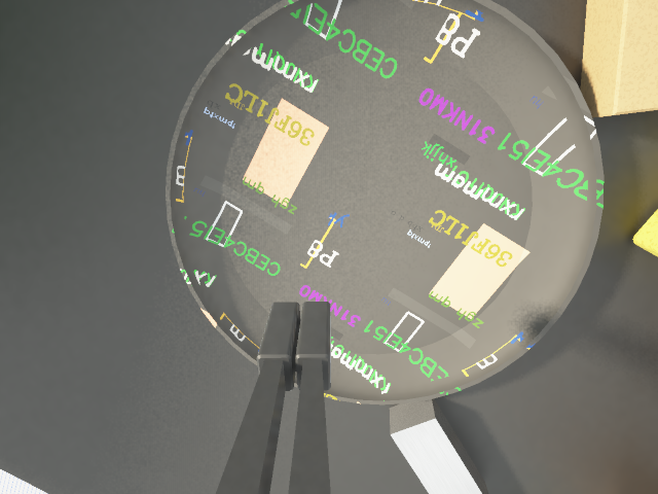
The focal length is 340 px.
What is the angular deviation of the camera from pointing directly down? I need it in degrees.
19

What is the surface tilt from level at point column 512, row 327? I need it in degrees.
37

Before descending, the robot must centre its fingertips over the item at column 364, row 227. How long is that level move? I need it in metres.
0.018

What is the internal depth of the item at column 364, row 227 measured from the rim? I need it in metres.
0.014

